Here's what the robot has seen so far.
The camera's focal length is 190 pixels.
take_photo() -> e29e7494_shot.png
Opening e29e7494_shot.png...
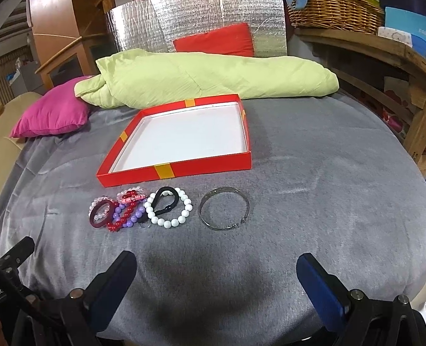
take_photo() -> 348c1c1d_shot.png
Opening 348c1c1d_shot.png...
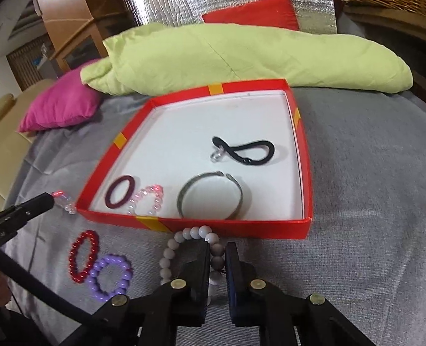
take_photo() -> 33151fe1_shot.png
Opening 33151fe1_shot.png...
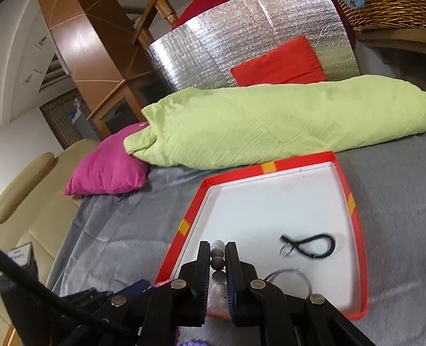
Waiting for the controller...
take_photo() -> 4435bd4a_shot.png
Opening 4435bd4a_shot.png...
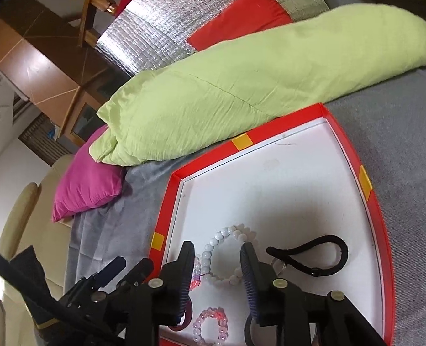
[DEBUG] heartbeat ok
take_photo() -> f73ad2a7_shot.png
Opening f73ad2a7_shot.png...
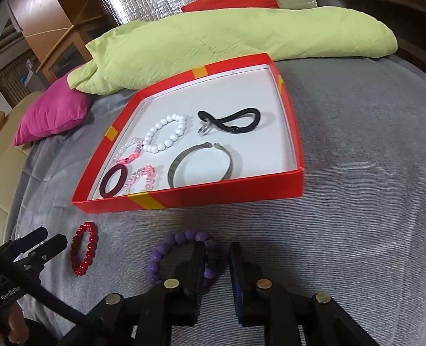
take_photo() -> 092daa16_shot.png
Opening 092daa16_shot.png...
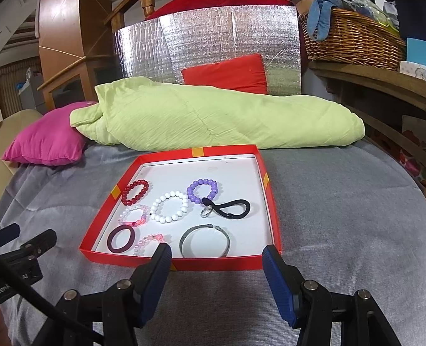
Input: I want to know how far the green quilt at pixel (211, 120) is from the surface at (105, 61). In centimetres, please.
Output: 90.7
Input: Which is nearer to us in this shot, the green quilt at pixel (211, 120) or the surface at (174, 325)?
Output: surface at (174, 325)
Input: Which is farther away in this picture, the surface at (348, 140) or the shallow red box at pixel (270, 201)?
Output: surface at (348, 140)
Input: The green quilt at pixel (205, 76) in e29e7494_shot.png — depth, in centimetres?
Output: 49.6
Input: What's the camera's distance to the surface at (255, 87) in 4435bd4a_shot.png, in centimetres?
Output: 27.2
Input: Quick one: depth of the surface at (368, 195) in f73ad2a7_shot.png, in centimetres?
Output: 11.1
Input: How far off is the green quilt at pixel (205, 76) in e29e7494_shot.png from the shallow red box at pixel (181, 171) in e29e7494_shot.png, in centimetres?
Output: 34.5
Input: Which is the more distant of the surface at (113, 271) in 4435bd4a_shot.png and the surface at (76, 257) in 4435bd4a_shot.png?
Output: surface at (76, 257) in 4435bd4a_shot.png
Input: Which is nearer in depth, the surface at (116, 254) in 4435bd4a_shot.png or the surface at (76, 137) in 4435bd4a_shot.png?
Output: surface at (116, 254) in 4435bd4a_shot.png
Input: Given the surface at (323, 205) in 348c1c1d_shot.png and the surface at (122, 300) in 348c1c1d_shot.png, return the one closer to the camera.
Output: surface at (122, 300) in 348c1c1d_shot.png
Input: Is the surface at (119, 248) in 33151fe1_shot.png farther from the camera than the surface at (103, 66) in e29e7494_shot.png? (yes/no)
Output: No
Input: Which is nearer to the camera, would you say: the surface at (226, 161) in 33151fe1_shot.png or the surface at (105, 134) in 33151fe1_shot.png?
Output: surface at (226, 161) in 33151fe1_shot.png
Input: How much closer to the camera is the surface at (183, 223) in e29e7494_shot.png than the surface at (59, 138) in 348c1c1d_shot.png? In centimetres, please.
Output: 29.6
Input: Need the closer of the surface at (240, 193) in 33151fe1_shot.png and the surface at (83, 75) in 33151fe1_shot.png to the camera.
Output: surface at (240, 193) in 33151fe1_shot.png
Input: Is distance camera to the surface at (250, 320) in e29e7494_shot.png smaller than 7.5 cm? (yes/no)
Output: No
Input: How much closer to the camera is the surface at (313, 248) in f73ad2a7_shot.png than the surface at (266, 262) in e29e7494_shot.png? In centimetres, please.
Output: 7.6
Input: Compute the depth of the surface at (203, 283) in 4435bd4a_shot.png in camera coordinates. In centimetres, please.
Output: 18.7
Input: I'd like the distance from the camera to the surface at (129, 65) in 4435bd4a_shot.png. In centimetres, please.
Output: 82.6
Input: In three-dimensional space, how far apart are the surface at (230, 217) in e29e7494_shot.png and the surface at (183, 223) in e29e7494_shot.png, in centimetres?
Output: 5.9
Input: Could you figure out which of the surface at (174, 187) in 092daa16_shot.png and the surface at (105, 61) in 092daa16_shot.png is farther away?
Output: surface at (105, 61) in 092daa16_shot.png
